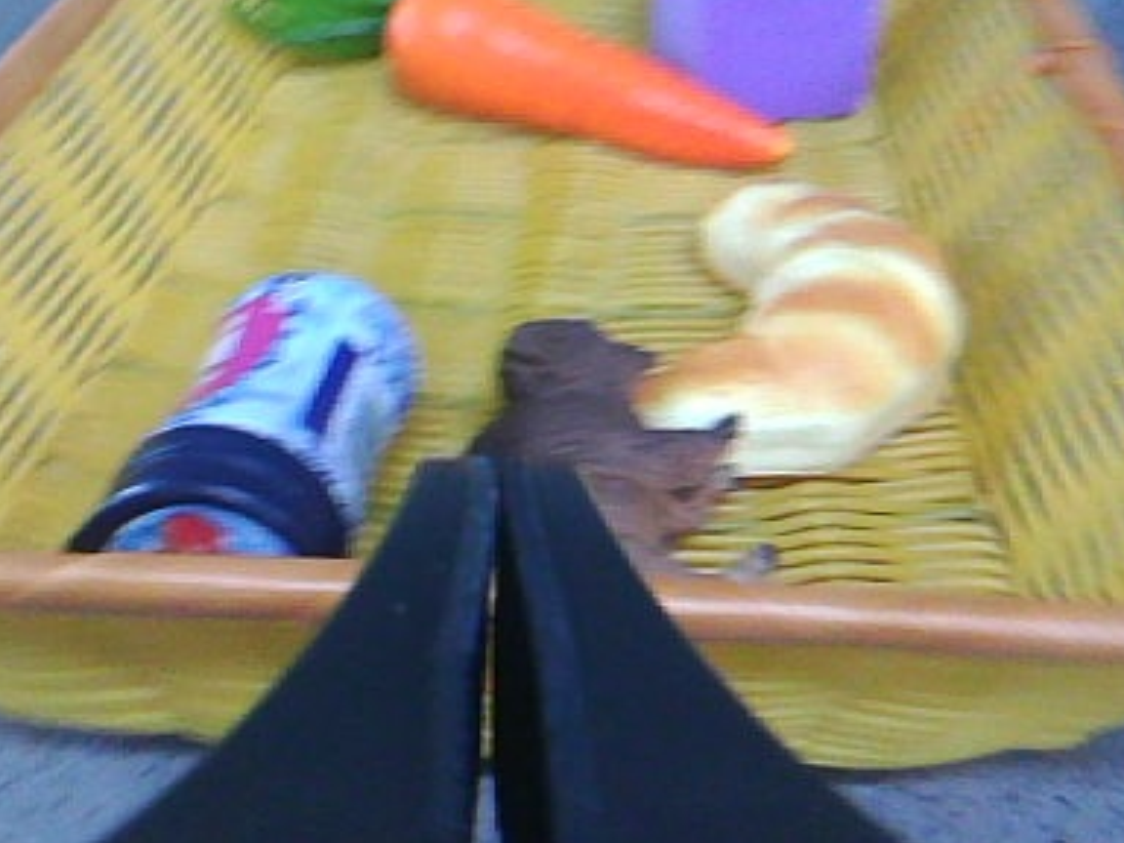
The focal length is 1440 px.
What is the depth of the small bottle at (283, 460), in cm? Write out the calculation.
Real span: about 4.2 cm
Edge pixels: (187, 395), (364, 515)
Apparent span = sqrt((364 - 187)^2 + (515 - 395)^2) = 214 px
Distance = focal length * real span / apparent span = 1440 * 4.2 / 214 = 28.3 cm
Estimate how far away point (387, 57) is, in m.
0.483
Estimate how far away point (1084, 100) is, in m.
0.374
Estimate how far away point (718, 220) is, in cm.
39.7
